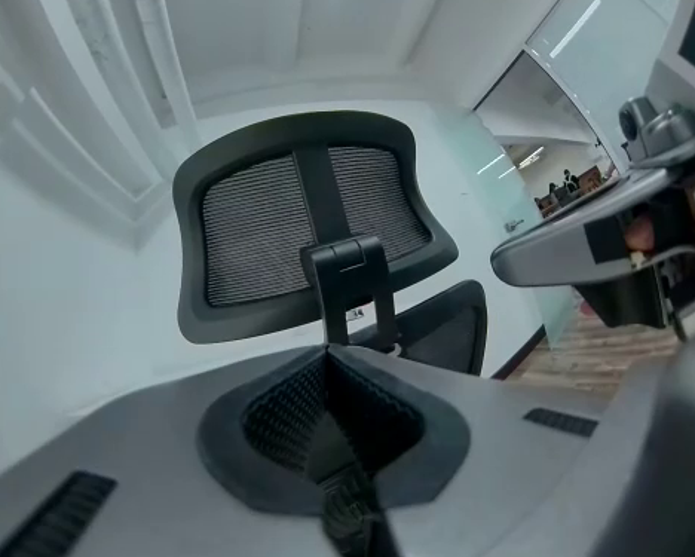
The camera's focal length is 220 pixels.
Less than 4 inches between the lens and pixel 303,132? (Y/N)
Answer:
N
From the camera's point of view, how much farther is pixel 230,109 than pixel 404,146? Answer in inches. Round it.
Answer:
around 43 inches
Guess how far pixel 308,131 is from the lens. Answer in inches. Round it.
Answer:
around 7 inches
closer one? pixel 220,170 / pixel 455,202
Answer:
pixel 220,170
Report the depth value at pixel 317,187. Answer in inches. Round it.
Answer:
around 7 inches
